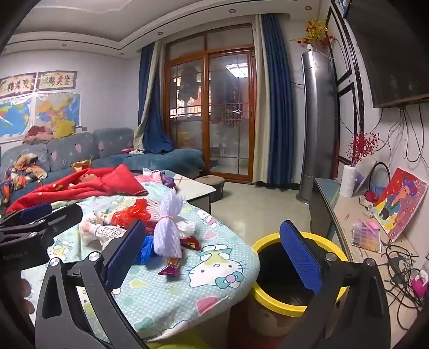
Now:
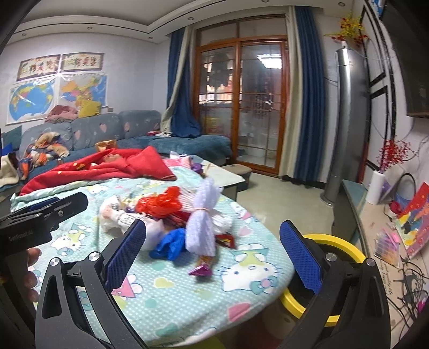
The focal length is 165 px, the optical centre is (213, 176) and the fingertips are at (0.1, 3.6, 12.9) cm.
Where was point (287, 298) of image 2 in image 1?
[257, 293]
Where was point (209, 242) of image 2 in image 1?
[175, 245]
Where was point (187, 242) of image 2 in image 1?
[154, 245]
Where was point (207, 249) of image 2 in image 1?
[174, 252]
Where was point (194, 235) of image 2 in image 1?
[160, 239]
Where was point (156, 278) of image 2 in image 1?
[132, 280]
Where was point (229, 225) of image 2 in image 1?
[192, 230]
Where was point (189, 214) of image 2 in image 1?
[156, 222]
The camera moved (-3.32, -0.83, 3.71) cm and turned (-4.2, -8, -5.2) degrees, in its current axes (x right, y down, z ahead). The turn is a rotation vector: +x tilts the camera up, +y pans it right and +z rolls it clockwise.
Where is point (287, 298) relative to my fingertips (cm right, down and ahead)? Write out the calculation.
In image 1: (257, 293)
Lens distortion: too large to triangulate
Depth ~ 20.9 cm
Right of the camera ~ 13.1 cm
Down from the camera ~ 21.7 cm
From the fingertips = (right, down, depth) - fingertips = (13.1, 21.7, 20.9) - (0.1, 3.6, 12.9) = (13.0, 18.1, 8.0) cm
Between the fingers? no
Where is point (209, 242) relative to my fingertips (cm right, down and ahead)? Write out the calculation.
In image 1: (175, 245)
Lens distortion: too large to triangulate
Depth ~ 25.0 cm
Right of the camera ~ -0.6 cm
Down from the camera ~ 10.7 cm
From the fingertips = (right, down, depth) - fingertips = (-0.6, 10.7, 25.0) - (0.1, 3.6, 12.9) = (-0.7, 7.1, 12.1) cm
Between the fingers? no
